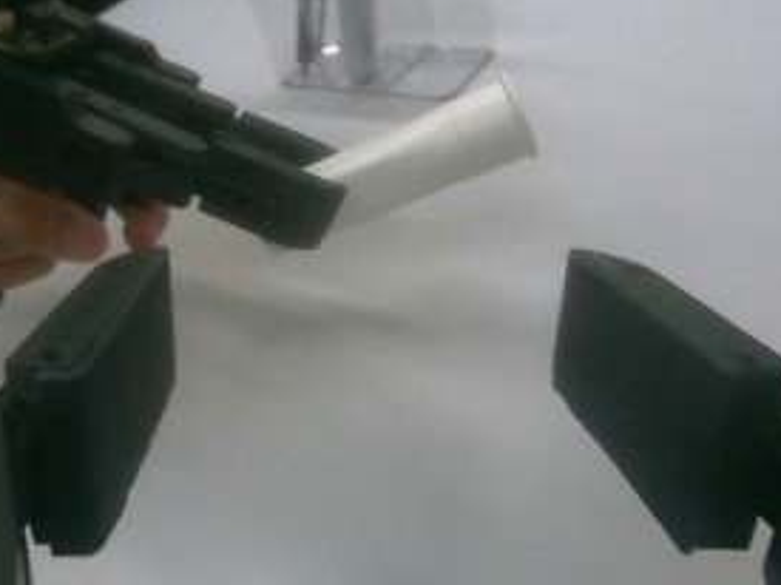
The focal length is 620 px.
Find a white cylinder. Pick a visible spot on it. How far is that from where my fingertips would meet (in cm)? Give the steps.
Where the fingertips would meet: pixel (357, 280), depth ≈ 11.2 cm
White cylinder: pixel (467, 137), depth ≈ 17.9 cm
Ahead = object depth - fingertip depth = 17.9 - 11.2 = 6.7 cm
Right of the fingertips ≈ 3.7 cm
Down from the fingertips ≈ -3.8 cm
Straight-line distance = sqrt(ahead^2 + right^2 + down^2) = sqrt(6.7^2 + 3.7^2 + (-3.8)^2) = 8.5 cm
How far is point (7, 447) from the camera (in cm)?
6.3
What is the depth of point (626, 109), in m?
0.281
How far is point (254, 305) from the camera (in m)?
0.250
